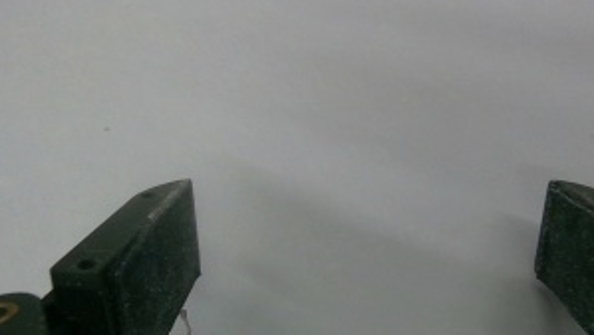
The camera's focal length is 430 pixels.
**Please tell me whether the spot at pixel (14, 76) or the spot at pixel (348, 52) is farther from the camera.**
The more distant is the spot at pixel (14, 76).

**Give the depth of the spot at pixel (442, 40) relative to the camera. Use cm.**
It's 12.6 cm away.

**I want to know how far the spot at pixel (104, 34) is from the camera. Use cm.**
It's roughly 15.8 cm from the lens.

